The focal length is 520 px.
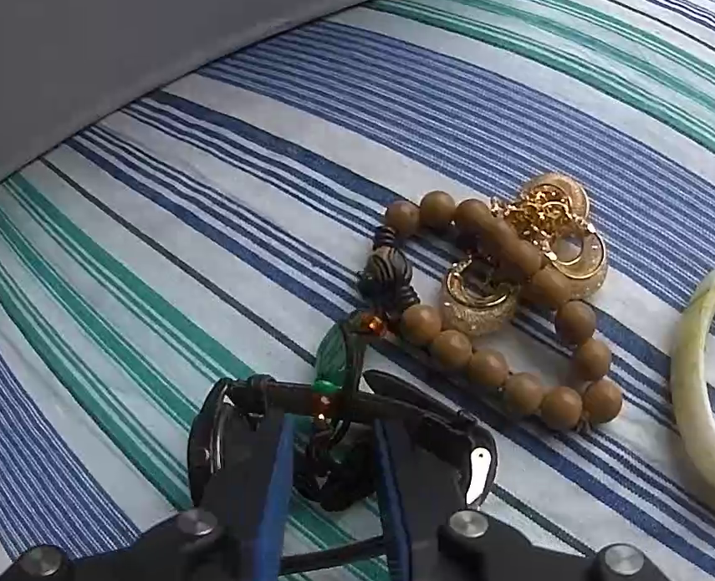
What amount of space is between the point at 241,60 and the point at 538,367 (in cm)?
17.4

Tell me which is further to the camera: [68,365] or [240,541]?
[68,365]

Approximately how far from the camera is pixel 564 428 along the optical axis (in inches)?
4.85

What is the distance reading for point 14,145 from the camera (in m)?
0.20

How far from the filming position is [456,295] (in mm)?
140

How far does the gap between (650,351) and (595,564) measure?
0.270 ft

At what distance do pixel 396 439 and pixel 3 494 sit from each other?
0.15m

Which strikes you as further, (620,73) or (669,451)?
(620,73)

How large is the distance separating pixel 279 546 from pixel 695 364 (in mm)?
112

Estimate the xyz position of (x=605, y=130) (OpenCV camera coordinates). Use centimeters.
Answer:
(8.8, -5.6, 16.0)

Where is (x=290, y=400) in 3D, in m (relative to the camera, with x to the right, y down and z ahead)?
(-0.016, 0.027, 0.122)

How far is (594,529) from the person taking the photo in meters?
0.12

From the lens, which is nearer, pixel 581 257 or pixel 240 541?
pixel 240 541

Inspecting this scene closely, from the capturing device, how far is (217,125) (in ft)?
0.63

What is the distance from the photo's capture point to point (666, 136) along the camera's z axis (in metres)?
0.15

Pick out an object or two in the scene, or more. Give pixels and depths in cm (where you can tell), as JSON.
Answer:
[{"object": "green pendant", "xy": [339, 358], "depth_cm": 13.2}, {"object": "brown bead bracelet", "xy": [506, 328]}, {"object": "watch band", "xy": [339, 462]}]

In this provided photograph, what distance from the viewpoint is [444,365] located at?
13.6cm

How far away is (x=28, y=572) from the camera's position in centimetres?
5.8
